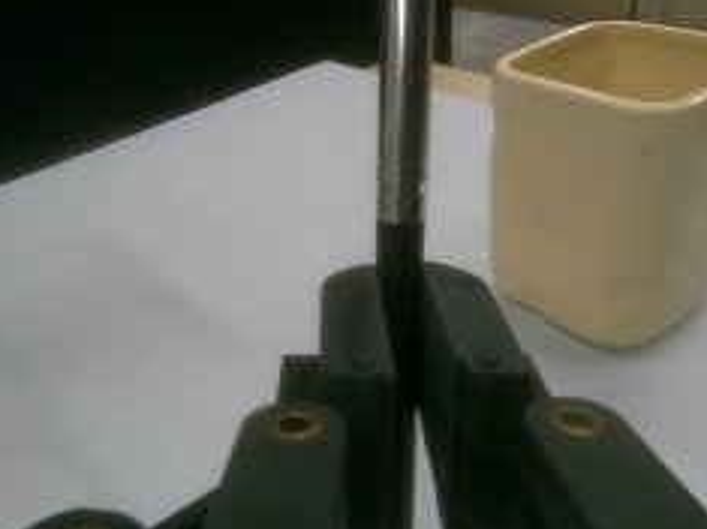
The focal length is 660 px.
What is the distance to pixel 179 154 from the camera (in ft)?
1.60

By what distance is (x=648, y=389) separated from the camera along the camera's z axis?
256 mm

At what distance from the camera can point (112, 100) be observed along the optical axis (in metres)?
0.79

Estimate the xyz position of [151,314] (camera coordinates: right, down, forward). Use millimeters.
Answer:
(-102, 25, 328)

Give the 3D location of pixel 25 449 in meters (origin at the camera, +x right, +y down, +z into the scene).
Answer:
(-0.133, 0.075, 0.261)

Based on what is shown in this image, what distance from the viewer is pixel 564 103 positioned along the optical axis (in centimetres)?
23.1

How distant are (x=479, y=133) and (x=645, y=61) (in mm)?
187

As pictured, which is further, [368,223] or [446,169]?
[446,169]

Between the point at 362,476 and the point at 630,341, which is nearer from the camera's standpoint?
the point at 362,476

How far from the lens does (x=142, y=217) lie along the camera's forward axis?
0.41 meters

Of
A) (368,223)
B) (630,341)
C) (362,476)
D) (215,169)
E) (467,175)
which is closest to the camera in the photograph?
(362,476)

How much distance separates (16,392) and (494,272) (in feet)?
0.73

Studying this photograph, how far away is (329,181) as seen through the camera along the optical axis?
16.86 inches

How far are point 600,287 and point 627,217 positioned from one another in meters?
0.03

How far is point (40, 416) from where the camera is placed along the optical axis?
0.28 metres

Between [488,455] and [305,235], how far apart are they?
306 millimetres

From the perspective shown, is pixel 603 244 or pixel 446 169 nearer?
pixel 603 244

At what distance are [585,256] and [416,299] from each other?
0.18m

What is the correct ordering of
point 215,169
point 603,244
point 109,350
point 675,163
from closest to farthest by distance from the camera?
point 675,163 → point 603,244 → point 109,350 → point 215,169

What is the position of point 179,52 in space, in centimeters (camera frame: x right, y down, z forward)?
(-22.1, -26.8, 82.7)

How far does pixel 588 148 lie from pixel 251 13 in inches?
29.55

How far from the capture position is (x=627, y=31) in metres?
0.28

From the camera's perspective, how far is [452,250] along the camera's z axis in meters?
0.35
